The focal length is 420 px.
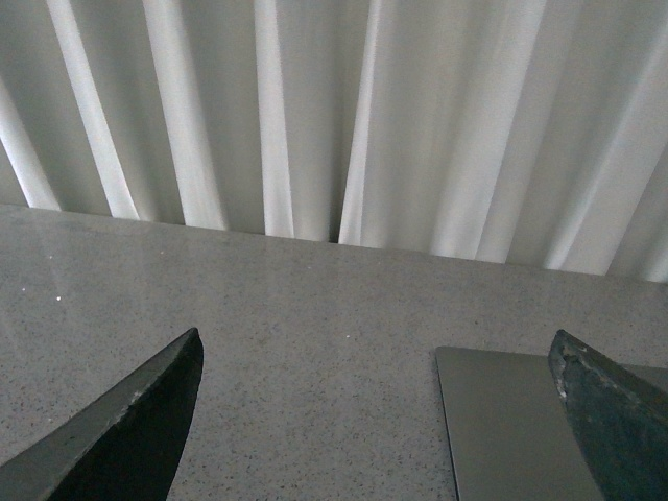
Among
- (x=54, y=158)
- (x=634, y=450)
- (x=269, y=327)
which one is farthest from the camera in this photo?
(x=54, y=158)

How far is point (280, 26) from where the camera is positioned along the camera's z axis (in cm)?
50.8

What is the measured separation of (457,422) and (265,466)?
18.4 cm

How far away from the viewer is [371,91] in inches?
21.10

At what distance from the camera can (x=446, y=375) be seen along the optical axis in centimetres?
45.0

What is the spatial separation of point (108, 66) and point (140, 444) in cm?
66.5

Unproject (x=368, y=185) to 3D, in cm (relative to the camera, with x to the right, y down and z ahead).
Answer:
(5.2, -10.7, 62.2)

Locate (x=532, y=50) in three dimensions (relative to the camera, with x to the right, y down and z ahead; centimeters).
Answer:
(23.4, -24.2, 48.5)

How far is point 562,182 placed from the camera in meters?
0.612

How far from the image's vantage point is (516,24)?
1.567 ft

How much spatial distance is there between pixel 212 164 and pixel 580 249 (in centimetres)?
58.5

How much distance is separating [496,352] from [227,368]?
1.000ft

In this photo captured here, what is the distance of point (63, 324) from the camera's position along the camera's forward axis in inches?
19.60

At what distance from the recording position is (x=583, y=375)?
8.6cm

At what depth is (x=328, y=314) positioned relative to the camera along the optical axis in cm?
54.0

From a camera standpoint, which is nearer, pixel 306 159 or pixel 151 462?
pixel 151 462

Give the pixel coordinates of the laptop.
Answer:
(506, 419)

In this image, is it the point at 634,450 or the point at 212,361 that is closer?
the point at 634,450
